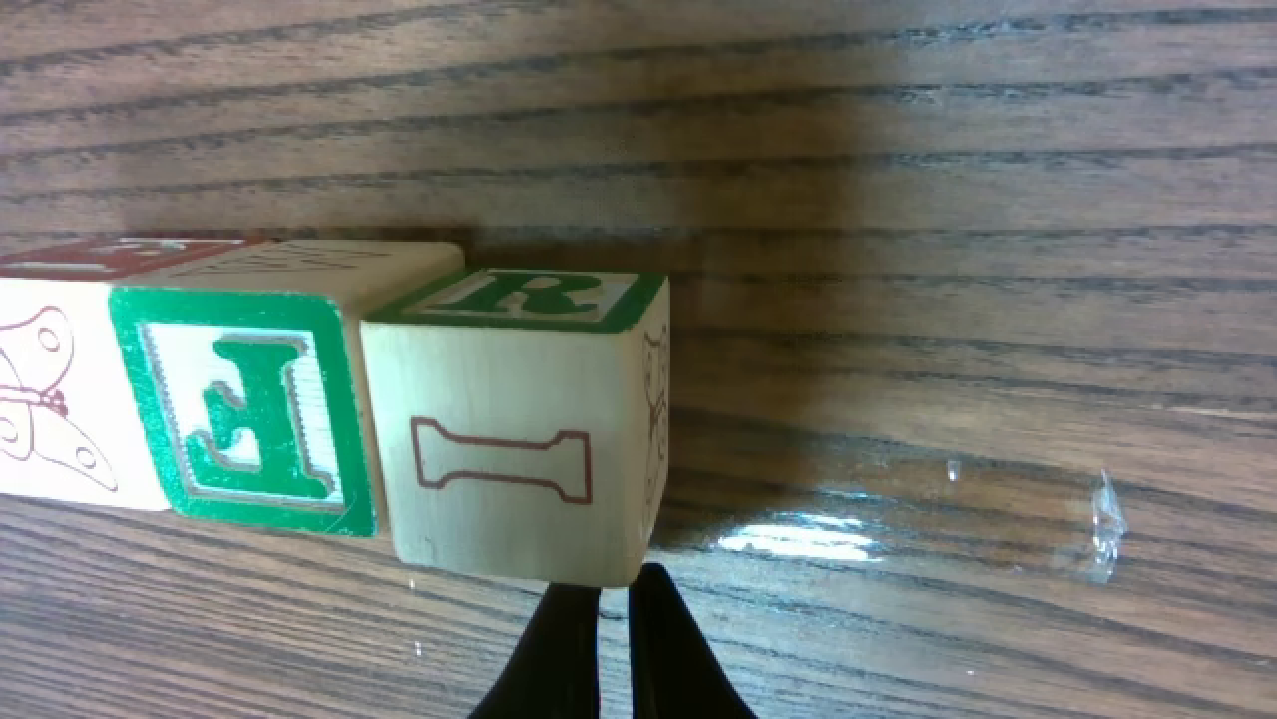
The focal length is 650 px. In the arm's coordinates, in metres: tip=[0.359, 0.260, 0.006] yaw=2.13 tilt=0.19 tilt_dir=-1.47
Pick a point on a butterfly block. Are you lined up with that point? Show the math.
Butterfly block: at (50, 428)
Where the gripper would land: (643, 547)
Offset right in the image ≈ -0.071 m
Offset up in the image ≈ 0.028 m
Image right, in the arm's axes = (cos(yaw), sin(yaw)) = (cos(2.13), sin(2.13)) = (-0.531, 0.848)
Image up, in the arm's axes = (-sin(yaw), cos(yaw)) = (-0.848, -0.531)
Move = offset right × image right + offset up × image up = -0.071 × (-0.531, 0.848) + 0.028 × (-0.848, -0.531) = (0.014, -0.075) m
New position = tip + move = (0.359, 0.260) + (0.014, -0.075) = (0.373, 0.185) m
Length of the move = √(0.014² + (-0.075)²) = 0.076 m
Lined up (within 0.02 m)? 0.076 ≥ 0.02, so no
